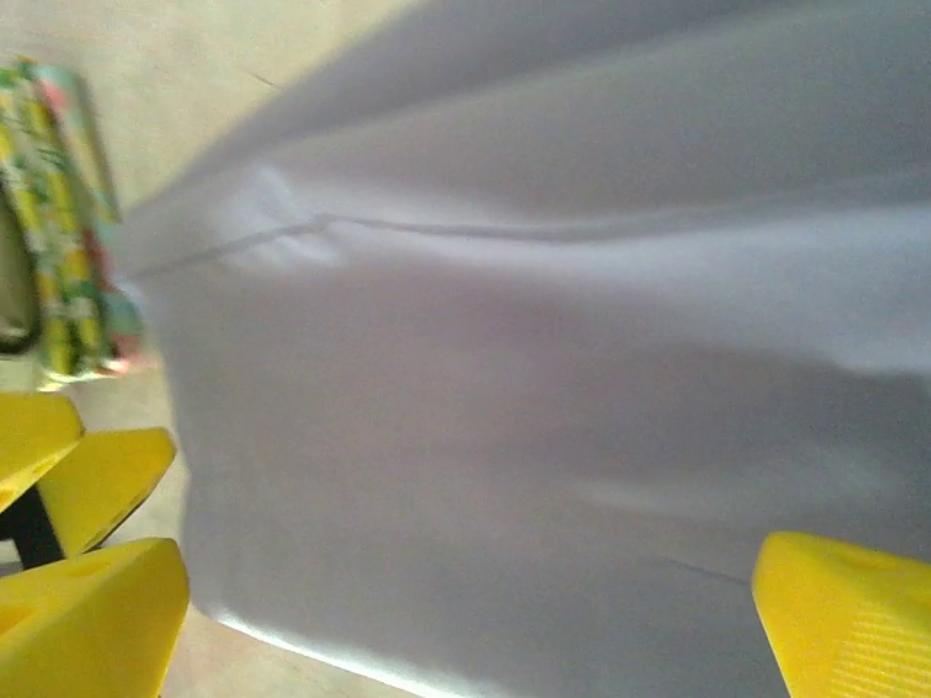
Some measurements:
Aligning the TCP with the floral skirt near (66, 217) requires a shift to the left.
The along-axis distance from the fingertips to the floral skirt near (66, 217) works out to 0.274 m.
